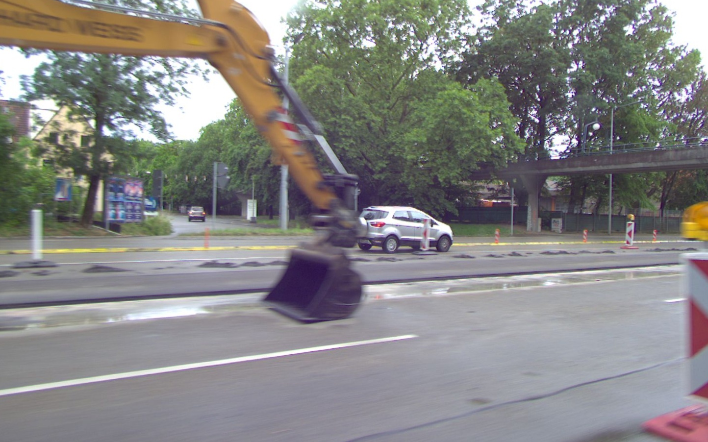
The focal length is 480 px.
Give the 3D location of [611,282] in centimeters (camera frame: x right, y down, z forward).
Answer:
(562, 131, 1093)

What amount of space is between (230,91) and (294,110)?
0.91m

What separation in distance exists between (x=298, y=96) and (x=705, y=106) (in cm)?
5527

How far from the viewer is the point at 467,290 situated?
9.07 metres

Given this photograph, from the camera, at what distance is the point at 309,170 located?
6.98m

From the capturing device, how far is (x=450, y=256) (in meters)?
15.5

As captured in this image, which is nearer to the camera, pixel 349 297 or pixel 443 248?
pixel 349 297

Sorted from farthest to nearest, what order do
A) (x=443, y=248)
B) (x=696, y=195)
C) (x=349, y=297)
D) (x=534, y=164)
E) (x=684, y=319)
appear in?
(x=696, y=195), (x=534, y=164), (x=443, y=248), (x=349, y=297), (x=684, y=319)

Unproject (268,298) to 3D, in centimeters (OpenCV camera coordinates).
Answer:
(-131, 113, 731)

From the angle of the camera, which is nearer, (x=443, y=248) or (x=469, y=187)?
(x=443, y=248)

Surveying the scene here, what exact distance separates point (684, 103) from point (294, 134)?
177 feet

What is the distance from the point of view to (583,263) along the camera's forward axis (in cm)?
1487

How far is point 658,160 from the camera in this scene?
32.6m

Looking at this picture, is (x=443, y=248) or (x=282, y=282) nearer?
(x=282, y=282)

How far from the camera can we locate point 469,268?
494 inches

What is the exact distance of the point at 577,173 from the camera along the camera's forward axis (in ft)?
145

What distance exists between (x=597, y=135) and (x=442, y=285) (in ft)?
158

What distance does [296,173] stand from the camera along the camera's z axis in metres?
6.97

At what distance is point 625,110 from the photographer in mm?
43296

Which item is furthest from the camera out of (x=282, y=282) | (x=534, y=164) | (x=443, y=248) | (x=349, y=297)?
(x=534, y=164)

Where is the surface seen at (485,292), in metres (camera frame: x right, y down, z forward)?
(2.40, 1.27, 9.07)

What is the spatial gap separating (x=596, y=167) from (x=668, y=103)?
72.9 ft

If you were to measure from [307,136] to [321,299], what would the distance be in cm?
221
